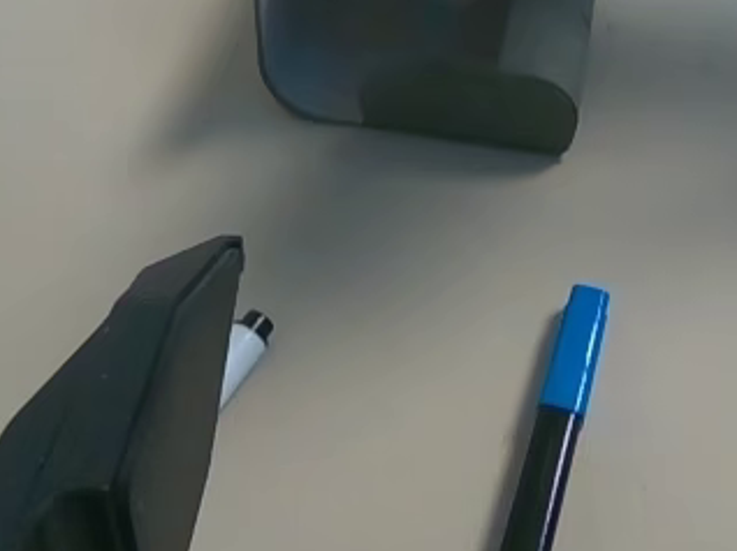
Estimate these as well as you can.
Is pixel 601,65 less than 10 centimetres from the camera?
[a] Yes
[b] No
Answer:
b
How much more depth does pixel 130,258 have than pixel 388,422?
[a] 2.3 centimetres
[b] 4.8 centimetres
[c] 3.3 centimetres
Answer:
c
For this image, is the camera closer to pixel 304,207 or not, when compared with pixel 316,547?
[a] Yes
[b] No
Answer:
b
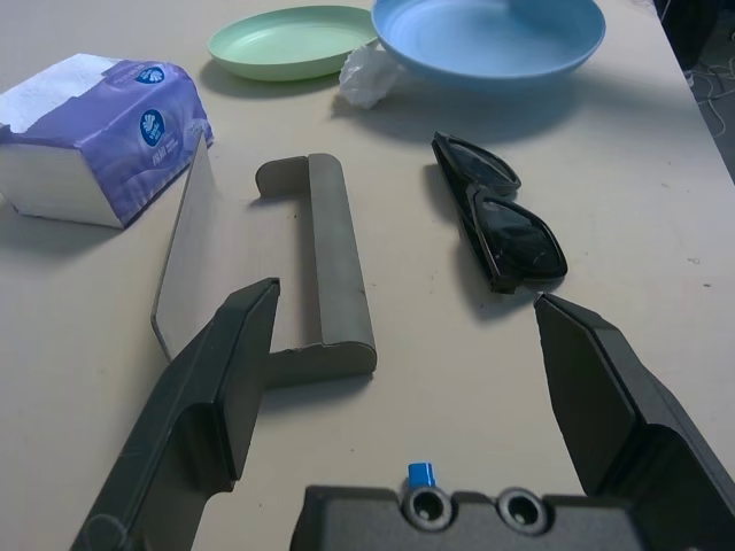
Is pixel 561,39 less than 87 centimetres from the camera?
[a] Yes
[b] No
Answer:
a
How much more depth does pixel 154,113 have than pixel 285,375?
[a] 44.3 centimetres
[b] 89.3 centimetres
[c] 22.0 centimetres
[d] 10.9 centimetres
Answer:
d
For this image, is the camera closer to pixel 649,67 or not, when compared with pixel 139,491?
[a] Yes
[b] No
Answer:
b
